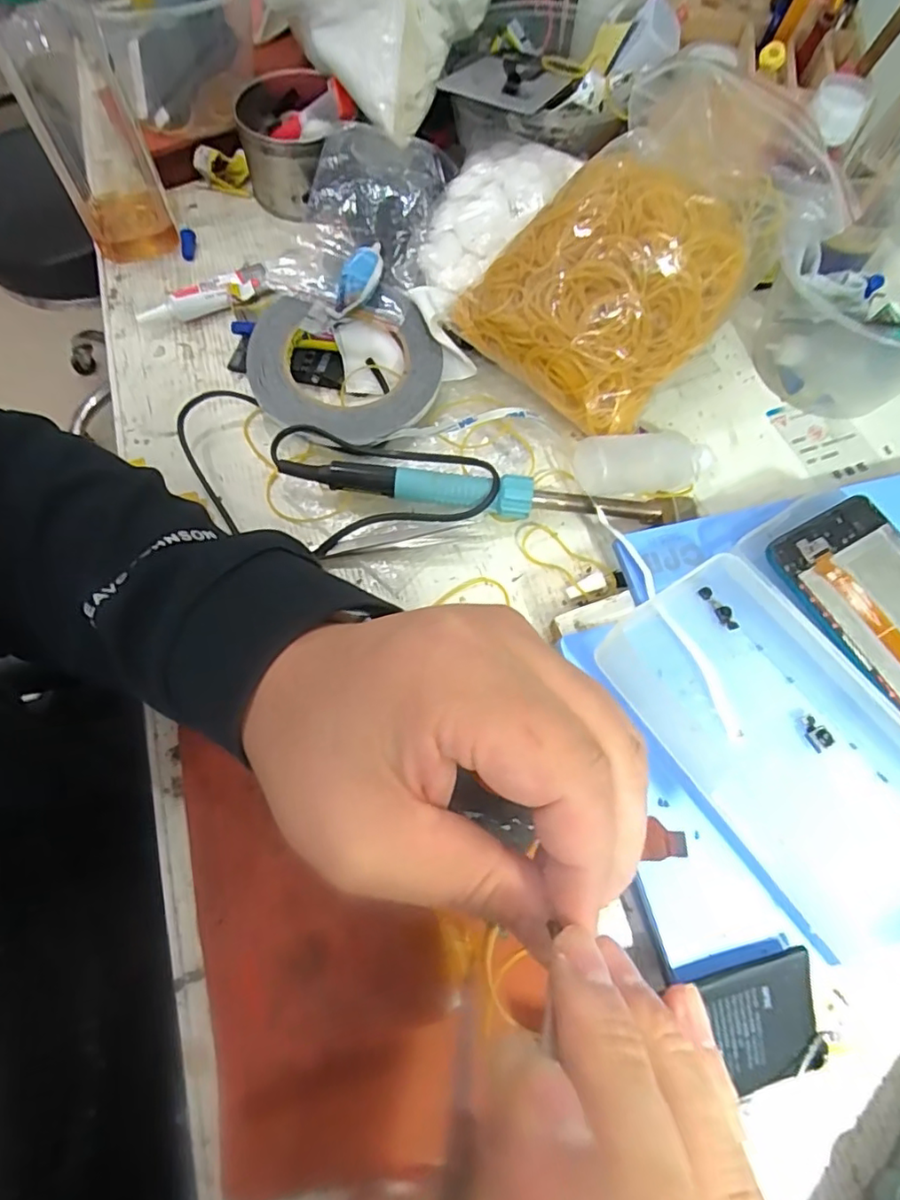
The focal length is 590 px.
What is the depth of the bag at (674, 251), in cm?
35.4
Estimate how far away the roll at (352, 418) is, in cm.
38.7
